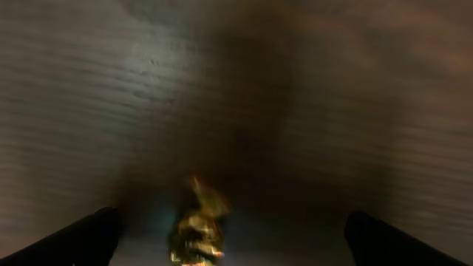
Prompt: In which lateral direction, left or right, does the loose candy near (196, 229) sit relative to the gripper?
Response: left

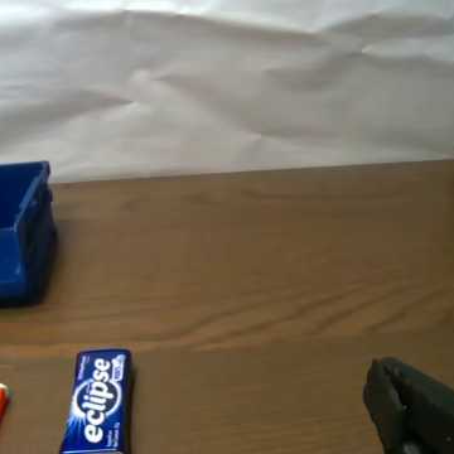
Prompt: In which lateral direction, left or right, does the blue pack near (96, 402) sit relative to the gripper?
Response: left

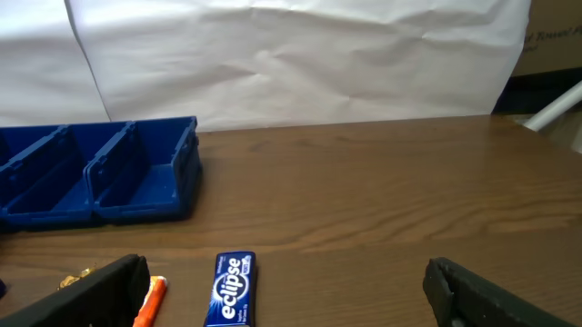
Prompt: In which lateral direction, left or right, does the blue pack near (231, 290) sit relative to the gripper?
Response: left

